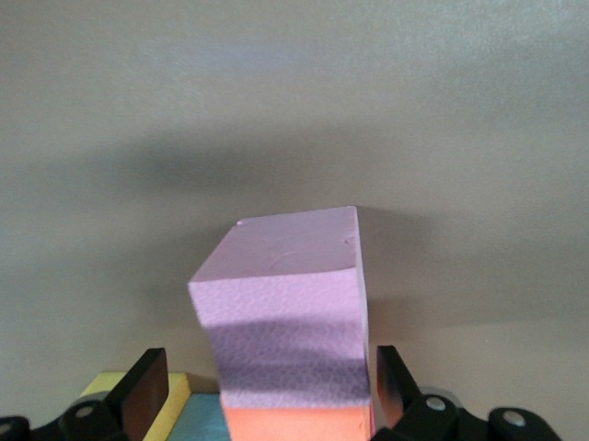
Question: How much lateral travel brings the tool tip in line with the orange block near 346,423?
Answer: 30mm right

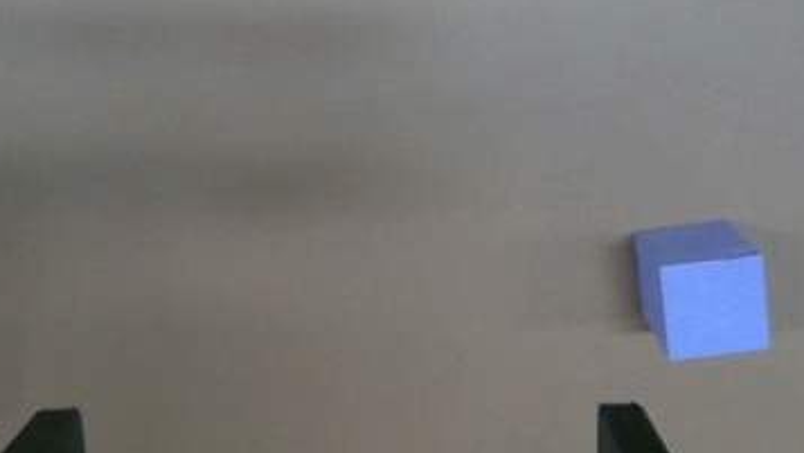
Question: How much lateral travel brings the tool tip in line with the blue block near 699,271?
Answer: 183mm right

